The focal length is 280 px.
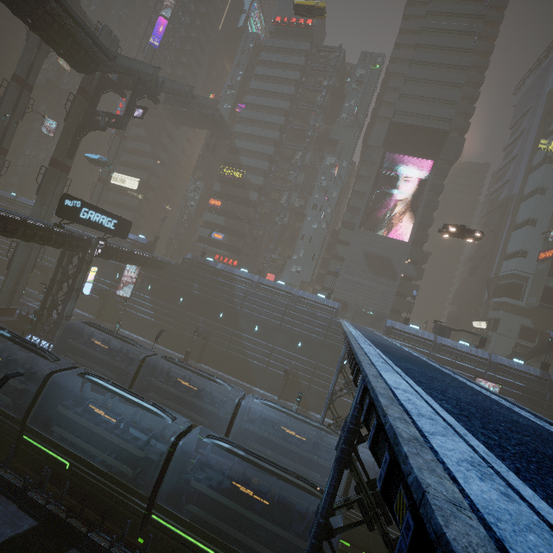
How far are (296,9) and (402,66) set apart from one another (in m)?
26.9

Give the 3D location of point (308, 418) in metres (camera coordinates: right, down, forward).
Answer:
(2.20, 9.93, 19.31)

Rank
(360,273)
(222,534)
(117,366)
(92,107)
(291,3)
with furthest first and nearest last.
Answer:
(291,3)
(360,273)
(92,107)
(117,366)
(222,534)

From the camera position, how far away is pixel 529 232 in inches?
1938

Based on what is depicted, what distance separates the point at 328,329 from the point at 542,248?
142 feet

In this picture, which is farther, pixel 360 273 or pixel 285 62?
pixel 285 62

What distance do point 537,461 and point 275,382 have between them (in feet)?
116

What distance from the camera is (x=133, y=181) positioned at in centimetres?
5772

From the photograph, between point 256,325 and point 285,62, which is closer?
point 256,325

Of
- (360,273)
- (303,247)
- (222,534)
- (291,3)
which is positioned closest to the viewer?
(222,534)

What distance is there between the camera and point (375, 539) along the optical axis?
1653cm

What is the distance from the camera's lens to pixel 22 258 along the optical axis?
31734mm

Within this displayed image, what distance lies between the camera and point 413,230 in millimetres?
45250

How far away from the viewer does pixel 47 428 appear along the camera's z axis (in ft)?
51.8

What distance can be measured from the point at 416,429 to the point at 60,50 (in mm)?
39587

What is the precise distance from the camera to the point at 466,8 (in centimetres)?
4481

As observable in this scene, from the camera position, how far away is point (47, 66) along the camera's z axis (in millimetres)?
67688

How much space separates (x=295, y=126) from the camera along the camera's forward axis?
2025 inches

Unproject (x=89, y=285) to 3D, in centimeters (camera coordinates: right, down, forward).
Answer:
(-2040, 99, 3016)

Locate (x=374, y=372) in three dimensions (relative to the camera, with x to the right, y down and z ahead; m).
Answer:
(1.83, 1.80, 5.15)

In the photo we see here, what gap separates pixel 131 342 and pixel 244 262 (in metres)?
31.2

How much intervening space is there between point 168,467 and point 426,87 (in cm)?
5854

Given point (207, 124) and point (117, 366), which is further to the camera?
point (207, 124)
